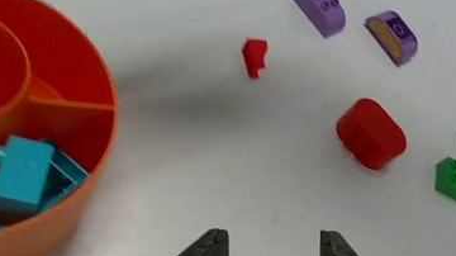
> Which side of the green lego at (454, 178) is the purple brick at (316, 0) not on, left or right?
right
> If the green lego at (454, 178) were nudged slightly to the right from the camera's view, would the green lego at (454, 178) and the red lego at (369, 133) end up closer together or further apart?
further apart
